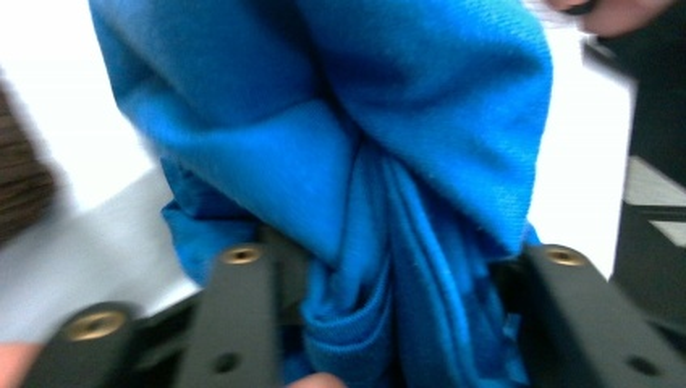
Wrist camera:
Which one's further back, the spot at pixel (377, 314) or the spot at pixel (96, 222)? The spot at pixel (96, 222).
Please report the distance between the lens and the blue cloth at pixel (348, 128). 82 mm.
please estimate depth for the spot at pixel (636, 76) 268 mm.
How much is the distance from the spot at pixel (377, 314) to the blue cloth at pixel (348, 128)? 42 mm.
